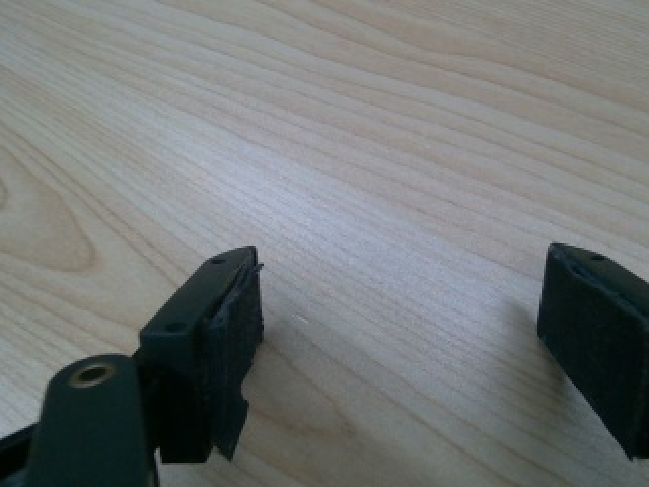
### Depth estimate for point (305, 159), please. Measure in inches. Reply in plain English.
The depth of point (305, 159) is 5.3 inches.

### Now determine: point (512, 447) or point (303, 242), which is farther from the camera? Reply in plain English.
Comparing point (512, 447) with point (303, 242), the object at greater depth is point (303, 242).

### How far does the camera sit from point (309, 291) (inches)? Reply in plain English.
Along the camera's viewing axis, point (309, 291) is 4.5 inches out.

### From where this photo was taken, how far away is point (631, 165) (inches)? Reply in plain English.
Point (631, 165) appears at a camera distance of 4.8 inches.

### quick q: point (631, 254) under 3 inches from the cam?
No

### does point (540, 228) exceed 11 inches in distance from the camera
No

